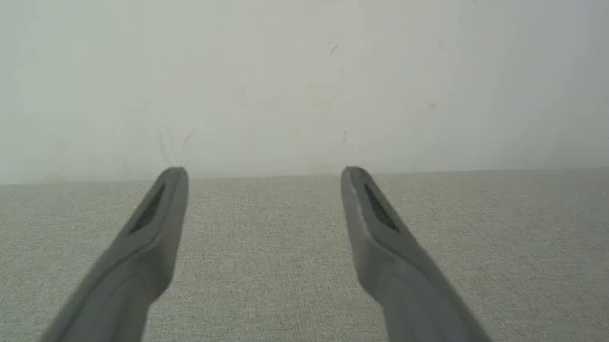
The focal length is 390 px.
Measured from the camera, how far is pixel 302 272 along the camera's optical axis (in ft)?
0.994

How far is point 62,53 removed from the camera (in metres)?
0.482

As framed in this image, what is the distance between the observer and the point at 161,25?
482 mm

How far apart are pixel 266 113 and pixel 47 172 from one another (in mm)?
338

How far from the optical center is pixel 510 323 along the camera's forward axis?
268 mm

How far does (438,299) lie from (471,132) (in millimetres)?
607

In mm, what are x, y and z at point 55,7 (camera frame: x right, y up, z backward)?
(-307, 202, -455)

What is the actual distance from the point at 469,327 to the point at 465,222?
0.334 m

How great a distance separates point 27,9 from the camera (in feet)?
1.477

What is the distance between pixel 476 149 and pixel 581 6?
24.2 centimetres

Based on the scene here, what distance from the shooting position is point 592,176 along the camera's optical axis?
48.9 centimetres

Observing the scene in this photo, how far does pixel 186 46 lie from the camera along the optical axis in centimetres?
50.1

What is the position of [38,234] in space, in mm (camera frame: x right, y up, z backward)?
(-235, -57, -336)

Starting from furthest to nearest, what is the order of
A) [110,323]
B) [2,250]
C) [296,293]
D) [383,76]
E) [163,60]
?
[383,76]
[163,60]
[2,250]
[296,293]
[110,323]

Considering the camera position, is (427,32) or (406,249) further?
(427,32)

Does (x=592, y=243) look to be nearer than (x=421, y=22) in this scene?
Yes

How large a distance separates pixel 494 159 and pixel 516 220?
29.8 cm

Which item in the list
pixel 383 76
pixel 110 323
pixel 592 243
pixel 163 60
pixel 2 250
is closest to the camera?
pixel 110 323

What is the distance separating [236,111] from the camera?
55.4 centimetres

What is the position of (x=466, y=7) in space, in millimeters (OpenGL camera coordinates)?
(215, 218, -524)

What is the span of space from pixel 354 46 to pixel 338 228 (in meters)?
0.282

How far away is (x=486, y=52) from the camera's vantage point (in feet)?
1.838

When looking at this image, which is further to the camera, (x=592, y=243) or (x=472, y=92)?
(x=472, y=92)
